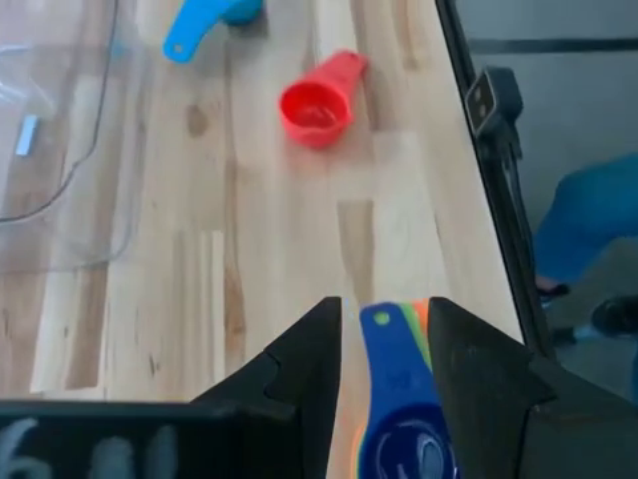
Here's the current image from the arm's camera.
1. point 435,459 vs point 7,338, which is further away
point 7,338
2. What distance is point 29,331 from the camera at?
about 33 cm
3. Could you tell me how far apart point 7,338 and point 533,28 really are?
about 185 cm
